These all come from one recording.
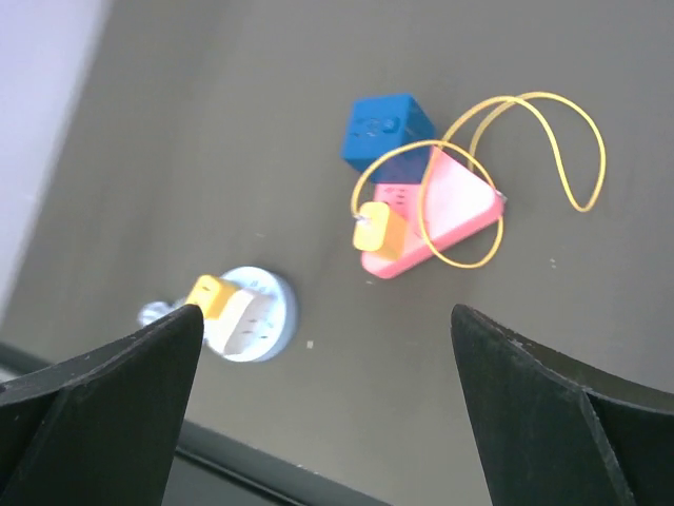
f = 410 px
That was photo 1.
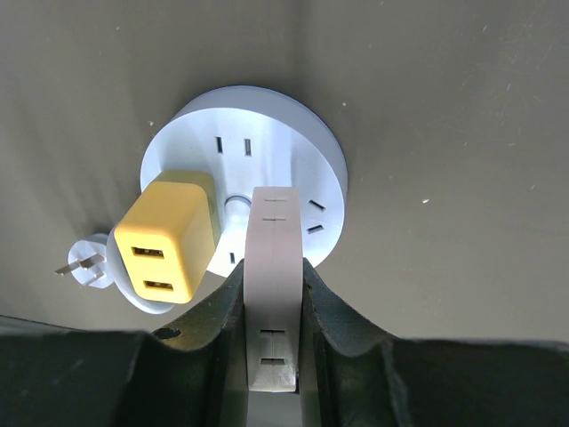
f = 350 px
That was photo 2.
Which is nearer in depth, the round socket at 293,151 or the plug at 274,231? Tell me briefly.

Looks like the plug.

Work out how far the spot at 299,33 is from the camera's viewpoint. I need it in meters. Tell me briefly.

Maybe 0.143 m.

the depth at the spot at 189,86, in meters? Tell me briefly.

I'd say 0.166 m.

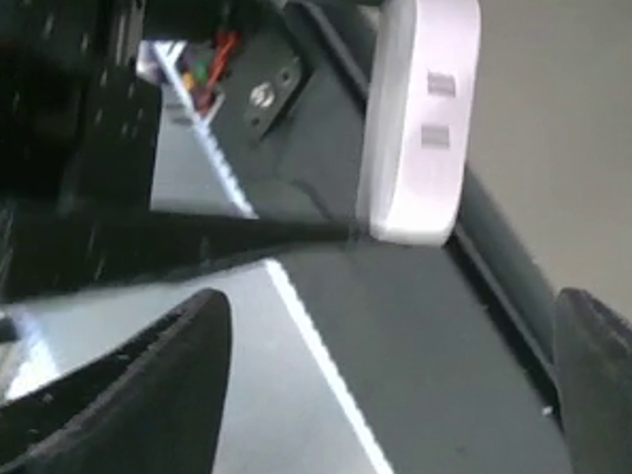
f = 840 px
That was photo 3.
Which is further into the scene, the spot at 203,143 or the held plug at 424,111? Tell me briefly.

The spot at 203,143 is more distant.

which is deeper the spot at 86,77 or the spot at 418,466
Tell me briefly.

The spot at 418,466.

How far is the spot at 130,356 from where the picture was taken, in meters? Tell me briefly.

The depth is 0.113 m.

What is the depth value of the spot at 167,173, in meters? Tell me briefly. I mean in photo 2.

Roughly 0.159 m from the viewpoint.

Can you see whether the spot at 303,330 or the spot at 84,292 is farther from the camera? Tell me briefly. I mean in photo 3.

Probably the spot at 303,330.

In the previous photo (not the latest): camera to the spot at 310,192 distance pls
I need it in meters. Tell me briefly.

Roughly 0.155 m from the viewpoint.

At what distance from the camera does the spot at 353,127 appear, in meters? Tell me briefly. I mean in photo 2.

0.163 m.

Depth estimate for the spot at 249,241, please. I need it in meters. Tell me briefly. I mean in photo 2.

0.101 m or so.

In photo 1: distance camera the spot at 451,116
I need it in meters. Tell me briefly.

I'd say 0.430 m.

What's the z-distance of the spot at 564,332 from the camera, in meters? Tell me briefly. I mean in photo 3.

0.135 m or so.

